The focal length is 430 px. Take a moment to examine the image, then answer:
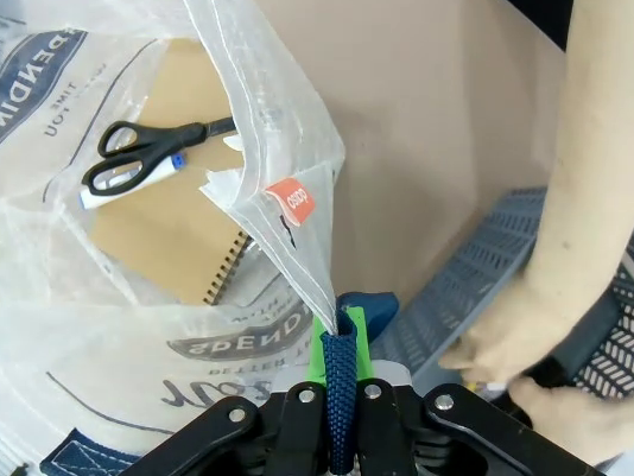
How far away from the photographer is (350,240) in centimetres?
37.9

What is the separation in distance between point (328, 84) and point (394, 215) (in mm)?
131

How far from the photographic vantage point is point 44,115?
0.354m

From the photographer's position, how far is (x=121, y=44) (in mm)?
357

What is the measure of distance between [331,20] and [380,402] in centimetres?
35.8

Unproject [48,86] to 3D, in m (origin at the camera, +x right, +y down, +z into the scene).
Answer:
(-0.266, -0.152, 0.353)

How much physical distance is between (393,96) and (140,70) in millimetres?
235

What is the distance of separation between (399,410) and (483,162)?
332mm

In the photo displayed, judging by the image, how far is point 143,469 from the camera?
0.075 metres

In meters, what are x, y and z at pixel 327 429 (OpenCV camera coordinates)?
(0.003, 0.046, 0.097)

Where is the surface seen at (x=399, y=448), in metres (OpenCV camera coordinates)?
(0.017, 0.043, 0.081)

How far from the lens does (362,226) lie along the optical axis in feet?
1.243

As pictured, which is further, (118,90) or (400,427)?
(118,90)

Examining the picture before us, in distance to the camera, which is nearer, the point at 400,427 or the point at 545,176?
the point at 400,427

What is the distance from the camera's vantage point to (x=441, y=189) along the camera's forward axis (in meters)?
0.379

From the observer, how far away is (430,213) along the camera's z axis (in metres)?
0.380

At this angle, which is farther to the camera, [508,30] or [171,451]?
[508,30]

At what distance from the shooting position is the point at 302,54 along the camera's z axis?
0.366 meters

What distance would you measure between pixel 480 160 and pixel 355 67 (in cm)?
14.3

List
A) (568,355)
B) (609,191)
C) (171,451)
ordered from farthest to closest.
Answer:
(568,355), (609,191), (171,451)

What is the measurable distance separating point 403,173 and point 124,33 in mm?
298

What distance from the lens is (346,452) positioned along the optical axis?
9.7 cm

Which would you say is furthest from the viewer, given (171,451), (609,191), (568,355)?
(568,355)
